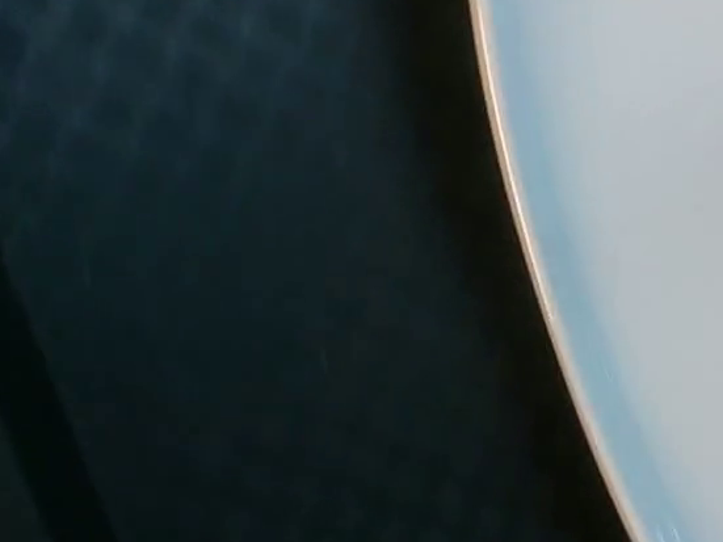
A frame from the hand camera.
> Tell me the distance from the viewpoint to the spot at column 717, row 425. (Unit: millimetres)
270 mm.
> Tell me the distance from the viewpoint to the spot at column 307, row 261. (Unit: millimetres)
236 mm.
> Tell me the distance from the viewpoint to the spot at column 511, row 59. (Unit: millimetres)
253 mm.
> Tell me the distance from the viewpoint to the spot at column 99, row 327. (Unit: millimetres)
221 mm.
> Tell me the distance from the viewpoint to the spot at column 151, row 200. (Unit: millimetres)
225 mm.
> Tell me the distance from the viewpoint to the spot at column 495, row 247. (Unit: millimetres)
251 mm.
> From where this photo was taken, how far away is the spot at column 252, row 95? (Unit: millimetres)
233 mm.
